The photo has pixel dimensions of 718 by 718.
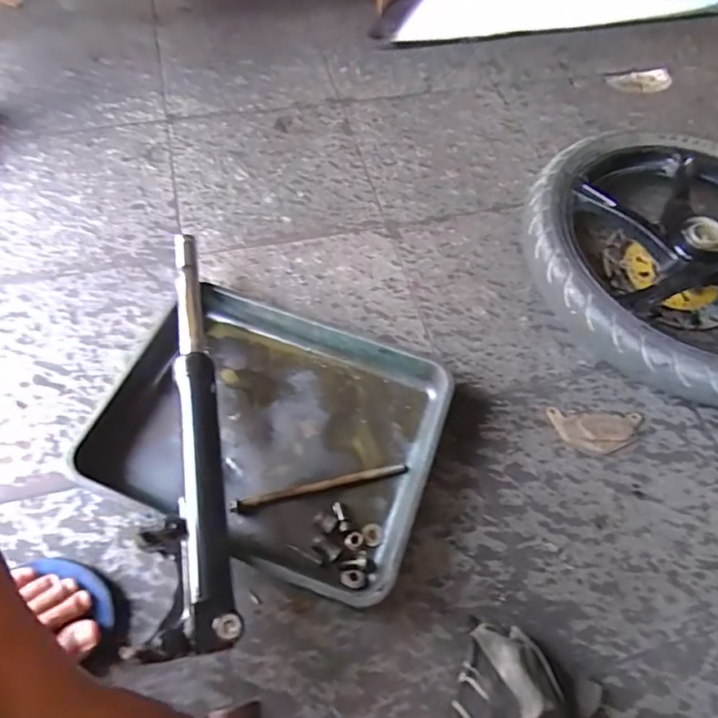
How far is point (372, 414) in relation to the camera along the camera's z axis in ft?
1.987

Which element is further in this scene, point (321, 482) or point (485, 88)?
point (485, 88)

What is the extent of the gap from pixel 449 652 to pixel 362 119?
0.786m

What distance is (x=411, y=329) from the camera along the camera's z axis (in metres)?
0.677

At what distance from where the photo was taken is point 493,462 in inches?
23.33

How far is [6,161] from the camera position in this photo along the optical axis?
77.7 cm

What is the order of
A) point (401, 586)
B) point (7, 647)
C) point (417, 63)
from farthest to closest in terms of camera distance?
point (417, 63), point (401, 586), point (7, 647)

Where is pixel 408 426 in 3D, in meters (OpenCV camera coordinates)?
(0.057, 0.079, 0.596)

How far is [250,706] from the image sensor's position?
1.512 ft

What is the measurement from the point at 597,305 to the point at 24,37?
42.39 inches

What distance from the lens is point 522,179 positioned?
816 millimetres

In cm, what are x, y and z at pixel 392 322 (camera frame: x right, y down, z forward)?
(4.5, -4.9, 68.2)

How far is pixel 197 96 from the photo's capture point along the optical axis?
0.860 metres

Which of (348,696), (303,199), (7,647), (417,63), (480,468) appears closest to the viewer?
(7,647)

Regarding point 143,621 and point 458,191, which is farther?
point 458,191

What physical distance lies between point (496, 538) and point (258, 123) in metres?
0.728

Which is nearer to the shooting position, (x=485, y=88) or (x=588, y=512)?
(x=588, y=512)

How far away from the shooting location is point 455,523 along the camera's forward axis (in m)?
0.556

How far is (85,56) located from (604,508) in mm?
1104

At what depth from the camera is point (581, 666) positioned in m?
0.498

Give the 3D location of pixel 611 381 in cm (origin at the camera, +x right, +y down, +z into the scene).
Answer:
(32.1, 2.9, 65.3)

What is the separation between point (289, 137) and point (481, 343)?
1.549ft

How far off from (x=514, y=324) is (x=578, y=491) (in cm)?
22.7
